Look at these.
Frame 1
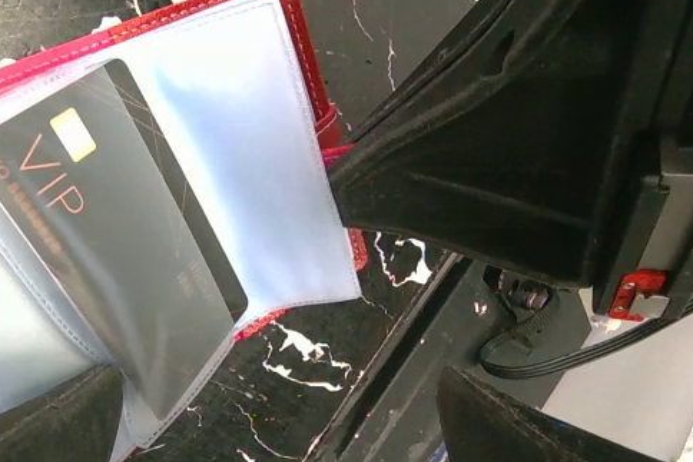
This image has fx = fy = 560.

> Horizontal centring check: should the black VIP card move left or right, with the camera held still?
Right.
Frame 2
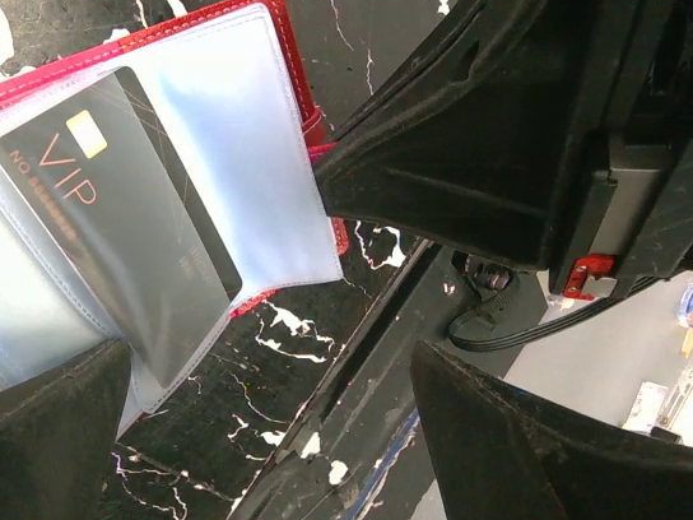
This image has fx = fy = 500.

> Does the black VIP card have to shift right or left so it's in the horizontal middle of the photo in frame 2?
Right.
